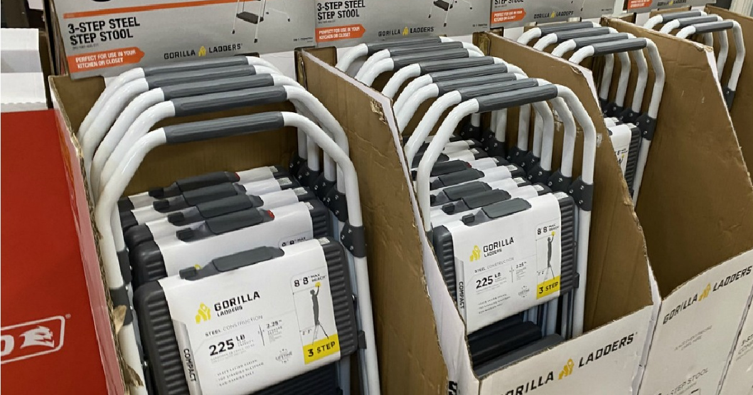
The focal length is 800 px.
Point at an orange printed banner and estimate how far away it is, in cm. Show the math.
Pixel: (104, 59)
Edge pixels: (68, 64), (143, 53)
Size in the image = √((143 - 68)² + (64 - 53)²) = 76 px
True size ≈ 17.2 cm
Distance = focal length × true size / size in the image = 800 × 17.2 / 76 = 181.1 cm
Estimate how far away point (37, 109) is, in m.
1.884
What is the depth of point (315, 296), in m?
1.704
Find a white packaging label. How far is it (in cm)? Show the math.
Pixel: (240, 239)
Edge pixels: (162, 259), (310, 219)
Size in the image = √((310 - 162)² + (259 - 219)²) = 153 px
True size ≈ 32.6 cm
Distance = focal length × true size / size in the image = 800 × 32.6 / 153 = 170.5 cm
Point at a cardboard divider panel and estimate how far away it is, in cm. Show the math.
Pixel: (609, 195)
Edge pixels: (539, 51), (634, 308)
Size in the image = √((634 - 539)² + (308 - 51)²) = 274 px
True size ≈ 68.8 cm
Distance = focal length × true size / size in the image = 800 × 68.8 / 274 = 200.9 cm
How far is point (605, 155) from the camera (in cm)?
195.9
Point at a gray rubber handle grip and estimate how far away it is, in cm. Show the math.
Pixel: (223, 128)
Edge pixels: (165, 135), (283, 119)
Size in the image = √((283 - 165)² + (135 - 119)²) = 119 px
True size ≈ 23.3 cm
Distance = focal length × true size / size in the image = 800 × 23.3 / 119 = 156.6 cm
